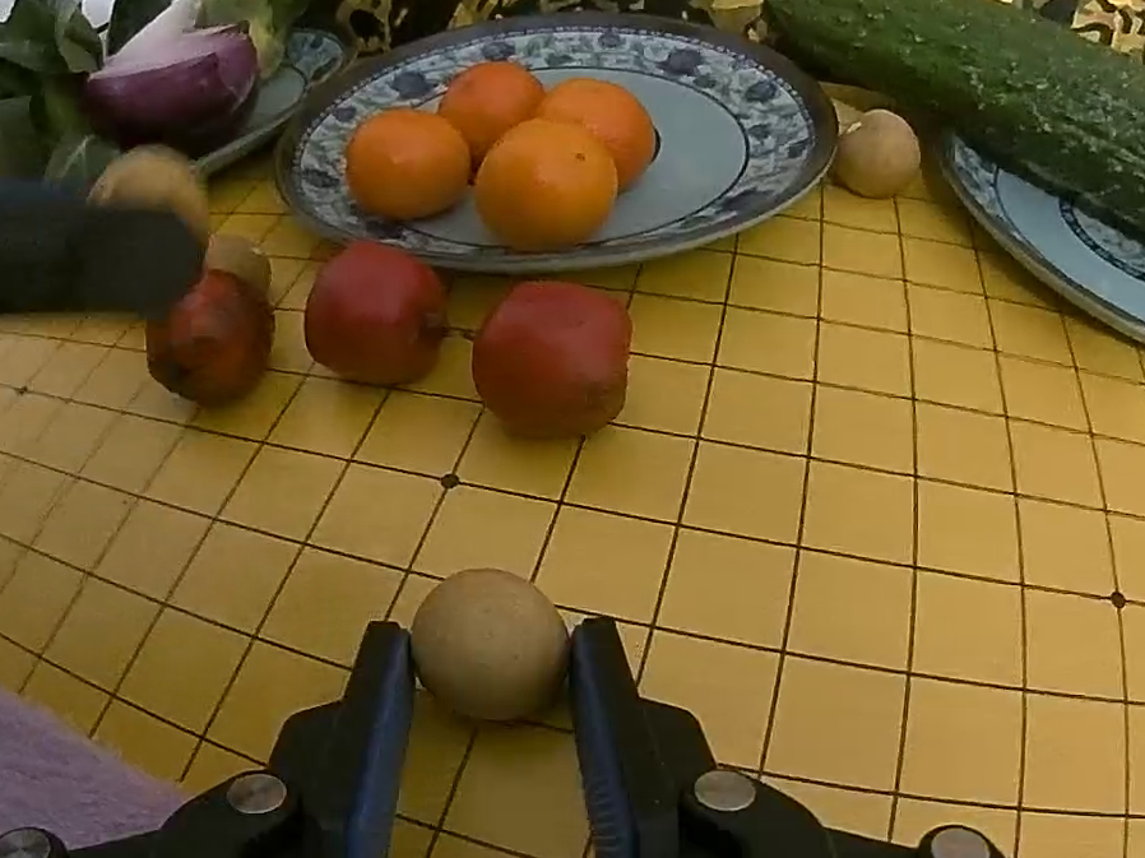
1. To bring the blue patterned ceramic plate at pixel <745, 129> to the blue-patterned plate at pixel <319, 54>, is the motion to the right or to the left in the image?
Left
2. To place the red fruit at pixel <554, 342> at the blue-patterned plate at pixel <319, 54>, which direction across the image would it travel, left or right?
Left
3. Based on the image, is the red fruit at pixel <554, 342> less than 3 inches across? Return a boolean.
True
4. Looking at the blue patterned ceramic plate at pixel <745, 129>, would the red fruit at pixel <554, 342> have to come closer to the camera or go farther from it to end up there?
Farther
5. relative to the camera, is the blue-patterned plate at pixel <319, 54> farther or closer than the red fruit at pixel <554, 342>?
Farther
